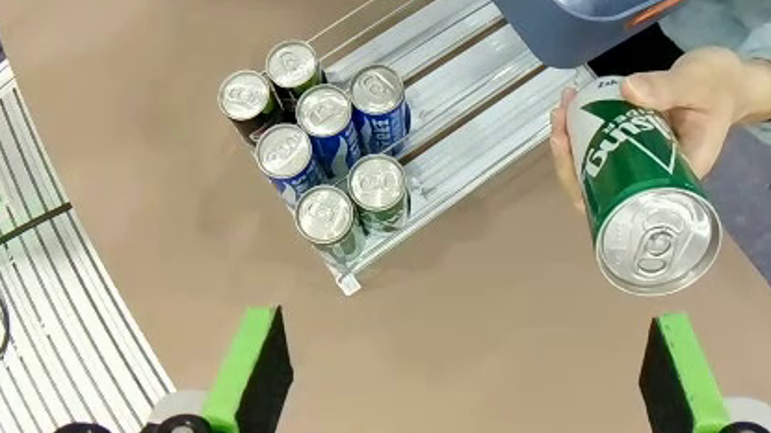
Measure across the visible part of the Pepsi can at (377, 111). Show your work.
True size: about 5.0 cm
Edge pixels: (355, 117), (407, 105)
Size in the image = sqrt((407 - 355)^2 + (117 - 105)^2) = 53 px
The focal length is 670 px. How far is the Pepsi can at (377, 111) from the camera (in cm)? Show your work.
Depth = focal length * true size / size in the image = 670 * 5.0 / 53 = 63.2 cm
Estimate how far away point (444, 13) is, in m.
0.80
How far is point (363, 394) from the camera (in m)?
0.66
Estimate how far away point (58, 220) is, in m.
0.83
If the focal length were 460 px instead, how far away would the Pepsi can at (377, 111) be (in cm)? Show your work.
Depth = focal length * true size / size in the image = 460 * 5.0 / 53 = 43.4 cm
